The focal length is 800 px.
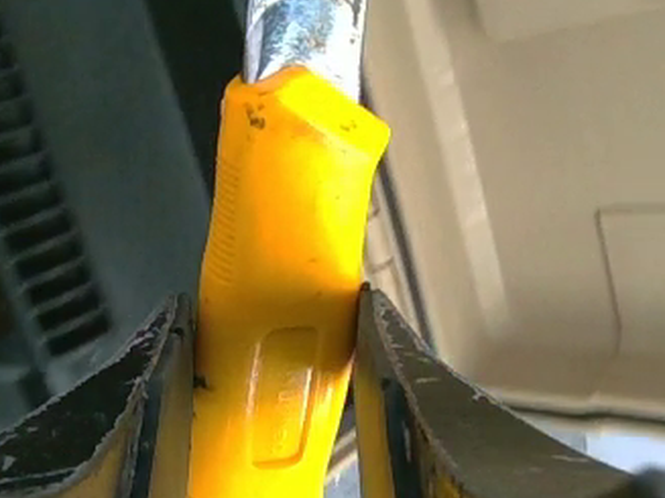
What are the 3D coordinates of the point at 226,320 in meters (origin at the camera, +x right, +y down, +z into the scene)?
(-0.018, 0.012, 0.135)

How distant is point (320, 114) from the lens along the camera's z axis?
12.1 centimetres

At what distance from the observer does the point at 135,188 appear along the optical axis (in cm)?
29.0

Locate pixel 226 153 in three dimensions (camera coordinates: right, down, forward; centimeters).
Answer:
(-1.7, -1.5, 12.7)

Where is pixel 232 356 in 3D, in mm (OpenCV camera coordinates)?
(-17, 18, 137)

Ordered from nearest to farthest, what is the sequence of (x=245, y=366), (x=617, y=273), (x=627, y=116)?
(x=245, y=366)
(x=627, y=116)
(x=617, y=273)

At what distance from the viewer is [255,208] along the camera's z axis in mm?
125

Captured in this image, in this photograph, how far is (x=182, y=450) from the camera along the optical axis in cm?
13.2

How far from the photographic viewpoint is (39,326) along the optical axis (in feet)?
0.717

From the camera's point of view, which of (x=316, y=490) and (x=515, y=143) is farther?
(x=515, y=143)

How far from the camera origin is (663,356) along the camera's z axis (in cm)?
28.9

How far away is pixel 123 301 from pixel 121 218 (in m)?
0.031

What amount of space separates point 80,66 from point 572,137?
17.4 cm

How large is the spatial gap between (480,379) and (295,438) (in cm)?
18.3

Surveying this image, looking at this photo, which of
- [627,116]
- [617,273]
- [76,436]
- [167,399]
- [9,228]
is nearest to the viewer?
[76,436]

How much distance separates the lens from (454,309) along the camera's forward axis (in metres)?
0.317

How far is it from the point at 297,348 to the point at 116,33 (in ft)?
0.615

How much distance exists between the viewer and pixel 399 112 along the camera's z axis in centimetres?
29.3

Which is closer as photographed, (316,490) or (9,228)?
(316,490)

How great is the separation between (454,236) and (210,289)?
19.2cm

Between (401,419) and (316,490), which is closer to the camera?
(401,419)

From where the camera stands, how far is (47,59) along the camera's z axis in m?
0.266

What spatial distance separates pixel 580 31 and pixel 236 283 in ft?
0.599
